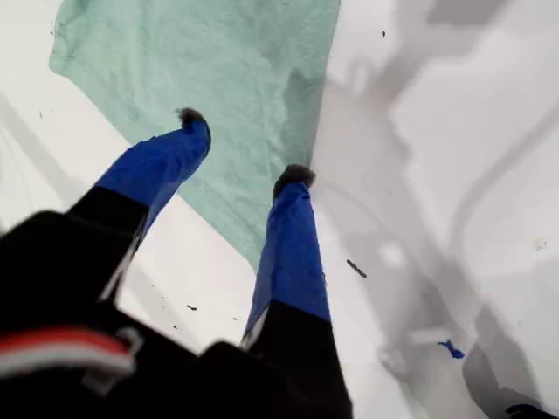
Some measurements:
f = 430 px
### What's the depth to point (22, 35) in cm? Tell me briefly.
Maybe 40.0 cm.

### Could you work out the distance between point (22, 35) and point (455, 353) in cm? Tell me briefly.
Roughly 44.4 cm in a straight line.

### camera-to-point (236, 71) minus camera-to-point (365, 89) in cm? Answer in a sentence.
It's 3.8 cm deeper.

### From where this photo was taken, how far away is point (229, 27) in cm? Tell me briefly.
Roughly 26.8 cm from the viewpoint.

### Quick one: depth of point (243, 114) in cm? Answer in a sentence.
I'd say 28.3 cm.

